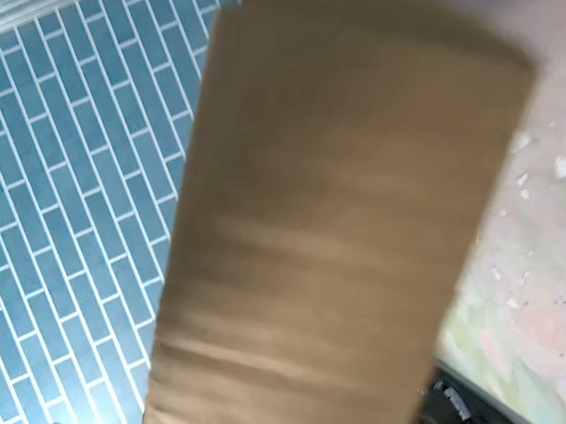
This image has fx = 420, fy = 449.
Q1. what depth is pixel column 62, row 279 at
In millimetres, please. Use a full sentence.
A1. In camera coordinates, pixel column 62, row 279 has a depth of 756mm.

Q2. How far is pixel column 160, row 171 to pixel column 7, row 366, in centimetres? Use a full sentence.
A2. The distance separating pixel column 160, row 171 and pixel column 7, row 366 is roughly 44.8cm.

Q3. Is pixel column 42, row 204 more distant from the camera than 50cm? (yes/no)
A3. yes

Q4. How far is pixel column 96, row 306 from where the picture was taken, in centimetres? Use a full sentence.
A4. In this image, the depth of pixel column 96, row 306 is roughly 76.8cm.

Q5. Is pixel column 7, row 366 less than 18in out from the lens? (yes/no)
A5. no

